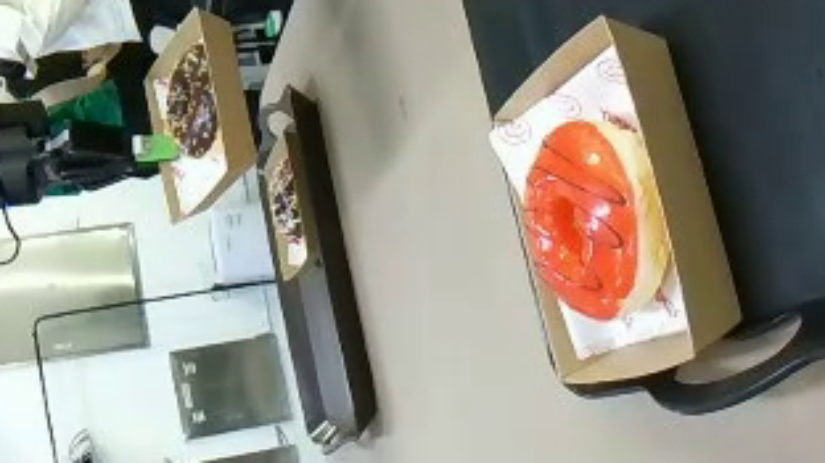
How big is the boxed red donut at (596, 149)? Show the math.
Physical span ≈ 14.8 cm
Opposite edges: (566, 44), (656, 370)
Span in pixels = √((656 - 566)² + (370 - 44)²) = 338 px
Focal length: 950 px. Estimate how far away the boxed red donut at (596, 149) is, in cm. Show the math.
Depth = focal length · physical span / span in pixels = 950 · 14.8 / 338 = 41.6 cm
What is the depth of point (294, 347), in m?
1.23
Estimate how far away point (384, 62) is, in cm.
78.0
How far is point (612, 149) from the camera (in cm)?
39.7
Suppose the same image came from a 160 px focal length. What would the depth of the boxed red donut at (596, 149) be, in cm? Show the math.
Depth = focal length · physical span / span in pixels = 160 · 14.8 / 338 = 7.0 cm
